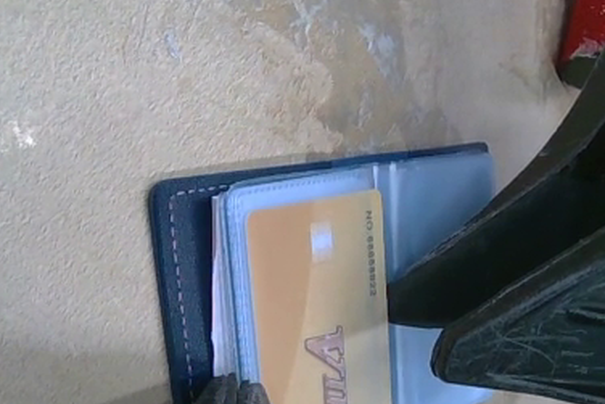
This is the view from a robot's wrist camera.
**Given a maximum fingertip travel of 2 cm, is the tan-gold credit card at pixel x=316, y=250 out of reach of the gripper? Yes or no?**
yes

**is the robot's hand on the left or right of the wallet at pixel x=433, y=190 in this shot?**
left

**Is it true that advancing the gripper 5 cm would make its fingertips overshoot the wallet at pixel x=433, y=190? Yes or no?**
no

